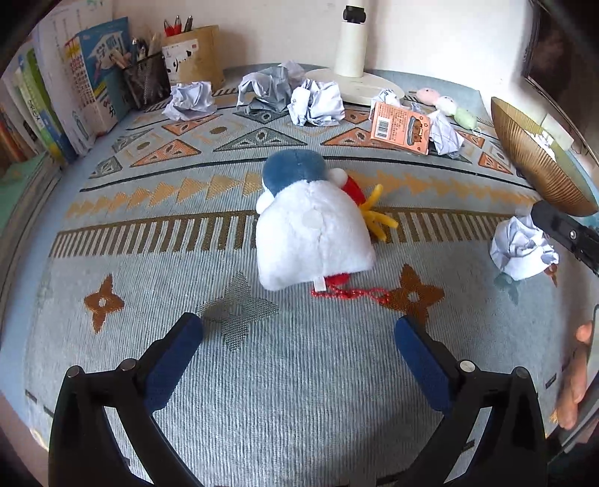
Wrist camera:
* **the surface at (446,328) camera depth:** 10.7 centimeters.
* **closest to lens, the surface at (185,231) or the surface at (368,334):** The surface at (368,334).
* **the surface at (368,334) ↔ the surface at (188,148) distance:** 22.0 centimeters.
* **depth to the surface at (259,132):** 20.4 centimeters.
* **the surface at (403,209) distance to camera:** 15.3 centimeters.
* **straight-line distance the surface at (185,231) to the surface at (105,223):** 9.0 centimeters.
